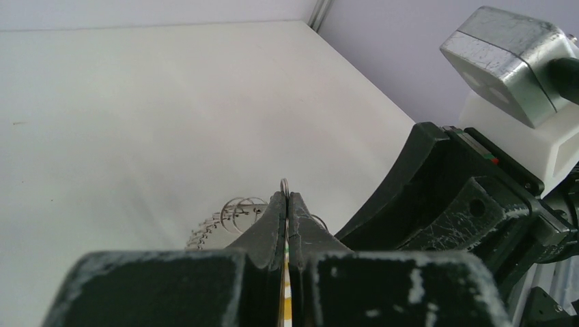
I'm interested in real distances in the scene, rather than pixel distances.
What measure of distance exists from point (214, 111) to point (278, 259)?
42.1cm

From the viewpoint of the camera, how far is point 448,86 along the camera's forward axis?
65.3cm

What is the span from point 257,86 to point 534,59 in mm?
475

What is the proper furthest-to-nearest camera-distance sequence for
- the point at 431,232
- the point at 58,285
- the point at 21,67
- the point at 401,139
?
1. the point at 401,139
2. the point at 21,67
3. the point at 58,285
4. the point at 431,232

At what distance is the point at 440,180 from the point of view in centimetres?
16.1

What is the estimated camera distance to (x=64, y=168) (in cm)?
32.1

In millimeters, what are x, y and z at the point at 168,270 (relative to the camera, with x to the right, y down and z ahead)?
(-14, 12, 32)

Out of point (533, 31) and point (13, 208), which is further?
point (13, 208)

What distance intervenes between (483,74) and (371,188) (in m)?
0.380

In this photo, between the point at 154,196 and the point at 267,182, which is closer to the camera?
the point at 154,196

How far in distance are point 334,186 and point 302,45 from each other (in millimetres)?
410

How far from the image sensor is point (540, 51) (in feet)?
0.326

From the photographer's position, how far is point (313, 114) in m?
0.550

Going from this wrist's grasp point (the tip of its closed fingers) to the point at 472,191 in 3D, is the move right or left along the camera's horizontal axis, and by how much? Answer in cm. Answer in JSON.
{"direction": "right", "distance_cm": 8.0}

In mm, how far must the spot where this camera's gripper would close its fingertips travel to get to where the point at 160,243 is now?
221

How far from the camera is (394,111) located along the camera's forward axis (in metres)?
0.670

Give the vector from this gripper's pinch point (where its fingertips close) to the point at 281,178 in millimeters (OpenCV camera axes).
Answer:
(-13, 1, 276)

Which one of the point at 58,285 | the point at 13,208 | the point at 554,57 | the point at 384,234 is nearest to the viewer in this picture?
the point at 554,57

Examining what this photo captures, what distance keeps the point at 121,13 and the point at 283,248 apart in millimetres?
565

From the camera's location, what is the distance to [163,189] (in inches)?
13.74

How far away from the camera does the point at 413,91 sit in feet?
2.327

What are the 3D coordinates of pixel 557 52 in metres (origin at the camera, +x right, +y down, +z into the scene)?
(0.090, -0.039, 0.099)

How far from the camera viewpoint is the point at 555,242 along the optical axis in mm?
120

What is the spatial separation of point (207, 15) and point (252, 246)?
0.631 m

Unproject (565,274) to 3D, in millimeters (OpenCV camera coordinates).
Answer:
(494, 197, 527)

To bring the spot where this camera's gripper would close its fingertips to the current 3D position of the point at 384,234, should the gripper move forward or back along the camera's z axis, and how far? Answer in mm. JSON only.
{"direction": "forward", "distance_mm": 31}

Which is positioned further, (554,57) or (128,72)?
(128,72)
